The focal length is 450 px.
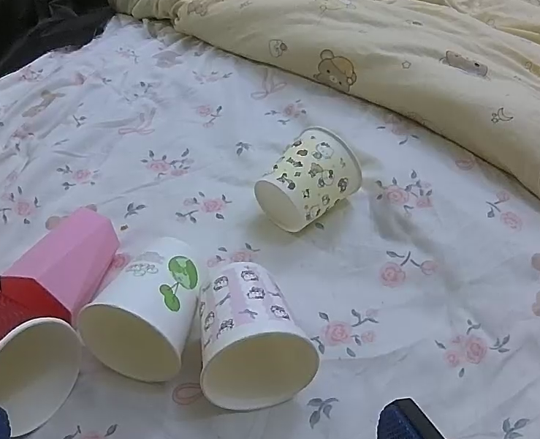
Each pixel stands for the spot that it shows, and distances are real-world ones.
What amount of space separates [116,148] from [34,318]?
28.8 cm

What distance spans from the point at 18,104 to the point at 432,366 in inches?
24.45

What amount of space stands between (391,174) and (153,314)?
0.255m

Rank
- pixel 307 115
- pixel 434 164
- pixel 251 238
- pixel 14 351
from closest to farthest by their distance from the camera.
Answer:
pixel 14 351, pixel 251 238, pixel 434 164, pixel 307 115

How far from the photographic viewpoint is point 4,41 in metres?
0.751

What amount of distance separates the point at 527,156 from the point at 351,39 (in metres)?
0.247

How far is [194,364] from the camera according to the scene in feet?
0.946

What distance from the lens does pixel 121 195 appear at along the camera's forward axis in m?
0.427

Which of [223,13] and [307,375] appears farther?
[223,13]

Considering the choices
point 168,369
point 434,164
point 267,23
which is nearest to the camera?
point 168,369

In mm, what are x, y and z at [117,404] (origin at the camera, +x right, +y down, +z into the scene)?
(-99, 121, 266)

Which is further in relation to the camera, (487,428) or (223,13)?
(223,13)

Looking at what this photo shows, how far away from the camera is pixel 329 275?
0.344m

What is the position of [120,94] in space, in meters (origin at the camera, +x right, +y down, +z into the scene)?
(-0.196, -0.175, 0.573)

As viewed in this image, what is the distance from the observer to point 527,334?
279mm

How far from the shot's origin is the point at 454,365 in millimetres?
273

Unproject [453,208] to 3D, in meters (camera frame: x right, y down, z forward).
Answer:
(0.161, -0.013, 0.371)

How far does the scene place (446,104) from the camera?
422 millimetres

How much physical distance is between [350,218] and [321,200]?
4.1 cm

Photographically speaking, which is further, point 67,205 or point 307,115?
point 307,115

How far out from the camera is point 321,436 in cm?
24.7

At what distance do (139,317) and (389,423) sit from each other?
17.2 centimetres

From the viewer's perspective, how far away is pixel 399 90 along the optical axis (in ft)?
1.507
